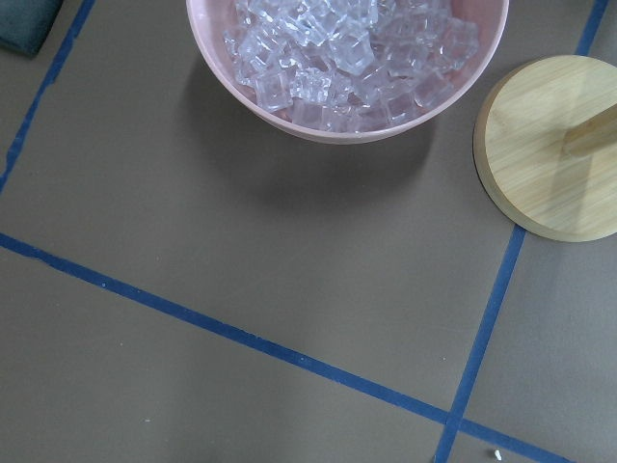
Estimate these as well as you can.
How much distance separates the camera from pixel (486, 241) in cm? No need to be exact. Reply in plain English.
Depth: 35 centimetres.

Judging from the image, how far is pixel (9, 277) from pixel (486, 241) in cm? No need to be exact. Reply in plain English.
I get 37 centimetres.

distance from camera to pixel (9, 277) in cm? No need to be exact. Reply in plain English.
35 centimetres or so.

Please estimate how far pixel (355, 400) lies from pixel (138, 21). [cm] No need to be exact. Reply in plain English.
I'd say 35 centimetres.

